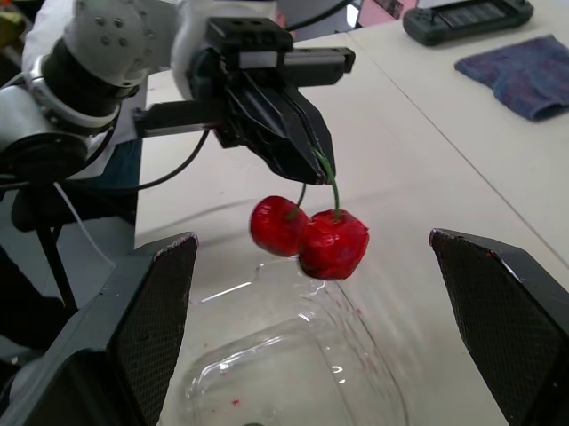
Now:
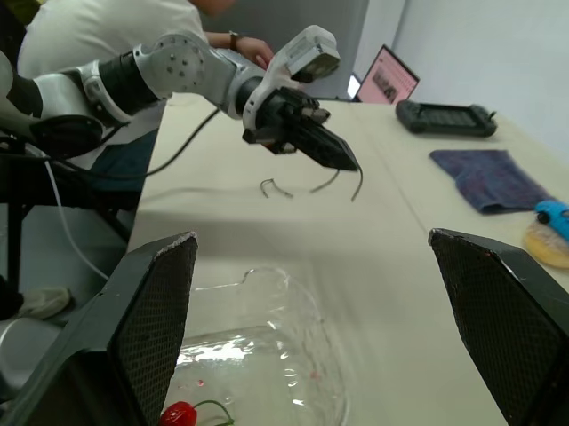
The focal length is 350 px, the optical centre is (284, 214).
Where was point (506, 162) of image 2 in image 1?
[553, 50]
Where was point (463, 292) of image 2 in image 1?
on the gripper
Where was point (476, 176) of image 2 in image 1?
[518, 77]
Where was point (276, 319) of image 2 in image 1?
[307, 310]
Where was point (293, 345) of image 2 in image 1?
[334, 335]
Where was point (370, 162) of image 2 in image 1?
[385, 95]
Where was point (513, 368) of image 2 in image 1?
on the gripper
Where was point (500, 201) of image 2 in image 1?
[556, 99]
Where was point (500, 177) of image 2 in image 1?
[550, 70]
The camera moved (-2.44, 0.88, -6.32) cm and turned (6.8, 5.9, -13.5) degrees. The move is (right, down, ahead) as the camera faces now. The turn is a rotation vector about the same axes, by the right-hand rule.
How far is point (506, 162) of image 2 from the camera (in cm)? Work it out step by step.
Match in image 1: (553, 50)
Lens distortion: small
Without the rotation = (553, 50) rotated by (-6.8, -5.9, 13.5) degrees = (514, 163)
Shift in x = 514 − 506 = 8 px, too small to triangulate
Depth ≈ 64.3 cm
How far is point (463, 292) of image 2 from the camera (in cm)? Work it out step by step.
Match in image 1: it moves with the camera, so can't triangulate
Depth ≈ 8.4 cm
